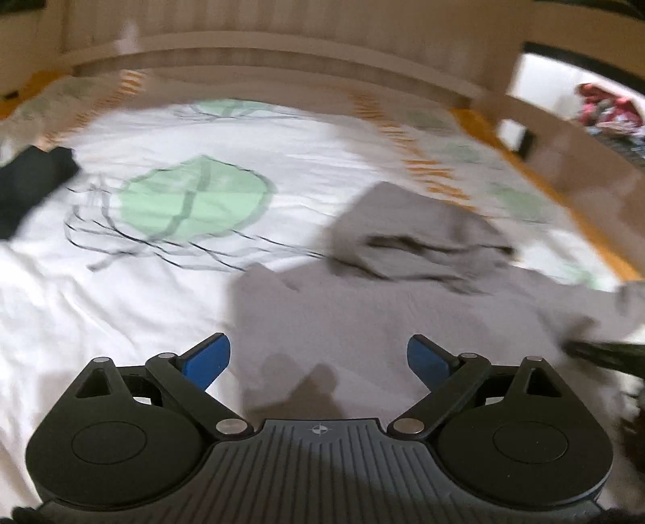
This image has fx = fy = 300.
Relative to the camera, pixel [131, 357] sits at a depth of one hundred seventy-nine millimetres.
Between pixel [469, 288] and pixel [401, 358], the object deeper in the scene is pixel [469, 288].
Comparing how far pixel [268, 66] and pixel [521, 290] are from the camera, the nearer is pixel [521, 290].
